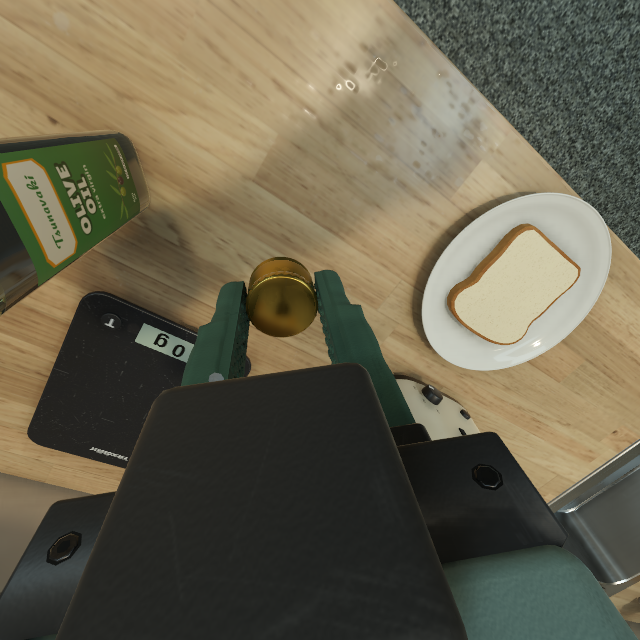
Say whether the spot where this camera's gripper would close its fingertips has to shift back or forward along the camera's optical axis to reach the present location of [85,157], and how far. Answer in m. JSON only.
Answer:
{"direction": "forward", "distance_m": 0.028}

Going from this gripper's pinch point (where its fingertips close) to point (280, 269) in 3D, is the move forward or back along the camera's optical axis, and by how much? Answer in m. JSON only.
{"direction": "back", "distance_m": 0.019}

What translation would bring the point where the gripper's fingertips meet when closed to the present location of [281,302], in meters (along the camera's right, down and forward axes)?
(0.002, 0.006, -0.018)

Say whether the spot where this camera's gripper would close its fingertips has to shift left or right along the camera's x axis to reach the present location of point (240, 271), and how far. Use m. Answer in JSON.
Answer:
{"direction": "left", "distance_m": 0.058}

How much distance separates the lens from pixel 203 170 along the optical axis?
0.933ft

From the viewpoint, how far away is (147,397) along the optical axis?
0.371m

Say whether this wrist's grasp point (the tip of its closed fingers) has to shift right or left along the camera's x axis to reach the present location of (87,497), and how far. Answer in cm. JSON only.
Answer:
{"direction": "left", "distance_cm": 2.2}

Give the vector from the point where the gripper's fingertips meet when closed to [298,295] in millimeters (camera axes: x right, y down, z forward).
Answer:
(9, 3, -19)

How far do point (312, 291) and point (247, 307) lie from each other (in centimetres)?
2.9

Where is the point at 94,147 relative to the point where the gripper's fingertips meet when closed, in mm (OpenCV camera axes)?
(-117, -90, 41)

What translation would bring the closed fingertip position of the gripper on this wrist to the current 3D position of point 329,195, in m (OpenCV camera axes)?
(0.027, -0.096, 0.139)

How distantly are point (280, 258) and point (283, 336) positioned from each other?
36mm

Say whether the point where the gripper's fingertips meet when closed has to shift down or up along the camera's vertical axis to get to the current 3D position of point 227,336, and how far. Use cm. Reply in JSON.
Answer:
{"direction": "down", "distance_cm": 1.9}

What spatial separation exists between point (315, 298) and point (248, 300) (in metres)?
0.029

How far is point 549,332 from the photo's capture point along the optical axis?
15.71 inches

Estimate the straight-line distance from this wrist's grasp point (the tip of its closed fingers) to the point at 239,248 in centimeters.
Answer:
17.1

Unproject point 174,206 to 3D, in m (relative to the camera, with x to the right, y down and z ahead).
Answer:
(-0.124, -0.097, 0.295)

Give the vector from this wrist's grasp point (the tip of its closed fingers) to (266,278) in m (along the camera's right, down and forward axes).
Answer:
(-0.004, -0.003, -0.024)

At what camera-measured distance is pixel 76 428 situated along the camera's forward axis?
381 millimetres

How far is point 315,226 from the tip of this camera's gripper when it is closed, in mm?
168
